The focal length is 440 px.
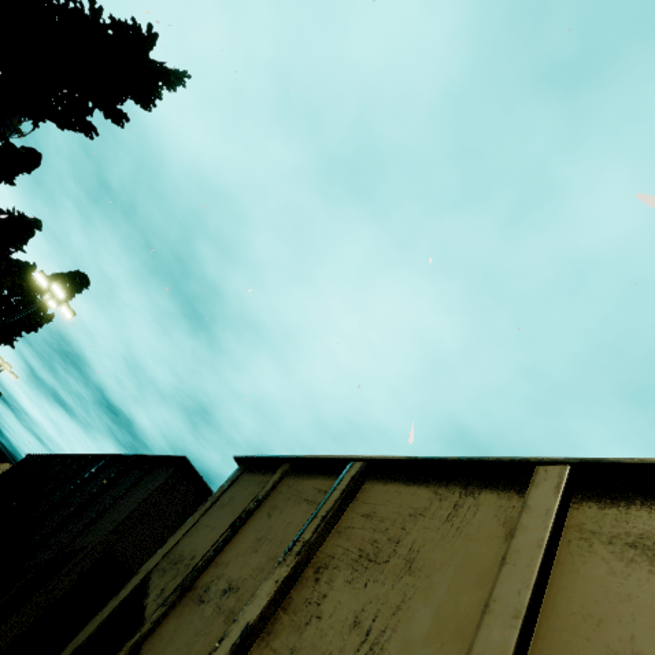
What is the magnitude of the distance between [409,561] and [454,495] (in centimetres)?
41

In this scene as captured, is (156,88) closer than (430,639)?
No

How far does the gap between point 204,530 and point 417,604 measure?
6.34 feet

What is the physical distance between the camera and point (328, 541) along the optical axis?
2.32 meters

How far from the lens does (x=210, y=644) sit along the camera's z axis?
207 centimetres

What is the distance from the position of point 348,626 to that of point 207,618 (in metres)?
0.94

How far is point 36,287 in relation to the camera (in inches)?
1410

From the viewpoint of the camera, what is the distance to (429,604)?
5.54 feet

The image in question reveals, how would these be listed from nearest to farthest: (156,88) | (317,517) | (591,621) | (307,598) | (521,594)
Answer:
(591,621) → (521,594) → (307,598) → (317,517) → (156,88)

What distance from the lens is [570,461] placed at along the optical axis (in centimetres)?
186

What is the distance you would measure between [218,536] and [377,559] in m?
1.41

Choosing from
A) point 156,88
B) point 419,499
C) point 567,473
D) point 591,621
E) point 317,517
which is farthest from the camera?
point 156,88

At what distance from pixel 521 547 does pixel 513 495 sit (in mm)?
370

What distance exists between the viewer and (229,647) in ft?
6.20

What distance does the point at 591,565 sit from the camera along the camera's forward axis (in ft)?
5.01

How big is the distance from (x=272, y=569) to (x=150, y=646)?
2.82ft

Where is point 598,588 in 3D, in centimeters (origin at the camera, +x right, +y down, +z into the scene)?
(88, 86, 145)

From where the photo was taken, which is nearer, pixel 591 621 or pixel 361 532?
pixel 591 621

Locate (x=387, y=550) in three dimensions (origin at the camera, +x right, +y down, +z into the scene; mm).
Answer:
(278, 1073, 2053)

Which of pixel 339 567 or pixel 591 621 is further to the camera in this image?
pixel 339 567

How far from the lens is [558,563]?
5.21 feet

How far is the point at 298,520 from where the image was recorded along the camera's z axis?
2.64 metres

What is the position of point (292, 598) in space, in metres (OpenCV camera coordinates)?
(-0.18, 1.34, 2.08)
